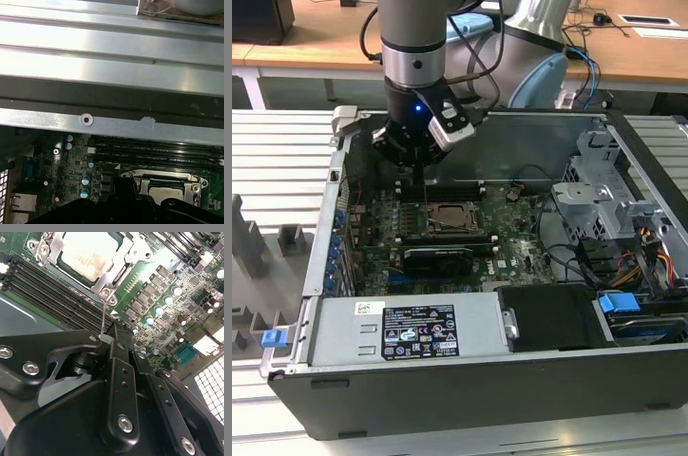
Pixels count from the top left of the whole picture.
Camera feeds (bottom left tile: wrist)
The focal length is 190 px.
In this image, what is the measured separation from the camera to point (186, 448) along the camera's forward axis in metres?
0.063

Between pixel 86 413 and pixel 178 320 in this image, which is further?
pixel 178 320

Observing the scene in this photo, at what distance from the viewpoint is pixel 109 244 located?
6.43 inches

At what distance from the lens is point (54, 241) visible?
16.3 centimetres

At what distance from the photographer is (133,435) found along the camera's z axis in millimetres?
61

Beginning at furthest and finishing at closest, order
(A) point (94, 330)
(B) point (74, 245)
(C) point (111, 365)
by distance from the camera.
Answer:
(A) point (94, 330), (B) point (74, 245), (C) point (111, 365)

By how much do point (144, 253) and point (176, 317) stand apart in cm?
7.8

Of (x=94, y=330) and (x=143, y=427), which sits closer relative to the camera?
(x=143, y=427)

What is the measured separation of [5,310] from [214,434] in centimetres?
20.9

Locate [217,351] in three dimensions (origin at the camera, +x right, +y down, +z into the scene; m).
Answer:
(0.110, 0.008, 0.196)

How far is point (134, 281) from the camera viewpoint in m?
0.187

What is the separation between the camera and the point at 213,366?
7.64 inches

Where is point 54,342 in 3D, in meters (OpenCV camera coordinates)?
(-0.028, -0.001, 0.088)

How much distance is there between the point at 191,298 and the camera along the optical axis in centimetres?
19.7

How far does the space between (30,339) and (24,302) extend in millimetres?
139

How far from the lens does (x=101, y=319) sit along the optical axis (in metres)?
0.210

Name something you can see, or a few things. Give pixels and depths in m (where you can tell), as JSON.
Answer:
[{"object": "thin wire lever", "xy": [103, 316]}, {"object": "chip", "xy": [83, 254], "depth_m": 0.167}, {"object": "socket", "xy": [45, 251], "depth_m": 0.168}]

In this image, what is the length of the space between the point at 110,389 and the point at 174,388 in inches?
1.86
